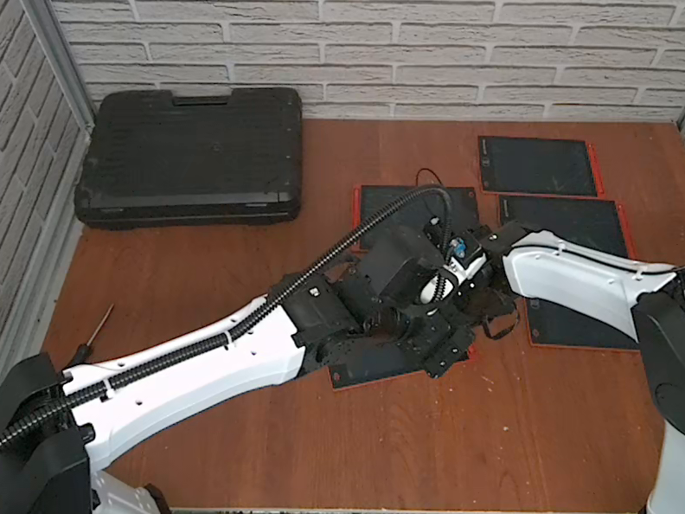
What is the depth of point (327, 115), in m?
1.26
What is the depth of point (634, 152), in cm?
120.4
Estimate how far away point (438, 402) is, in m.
0.89
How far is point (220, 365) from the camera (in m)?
0.49
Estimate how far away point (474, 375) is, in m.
0.91
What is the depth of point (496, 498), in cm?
81.0
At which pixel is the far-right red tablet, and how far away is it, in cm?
(540, 165), 116.1 cm
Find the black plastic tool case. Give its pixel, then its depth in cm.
(151, 157), 106.9 cm
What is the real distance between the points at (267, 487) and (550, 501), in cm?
36.6
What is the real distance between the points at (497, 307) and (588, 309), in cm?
26.1
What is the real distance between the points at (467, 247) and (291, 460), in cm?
40.6
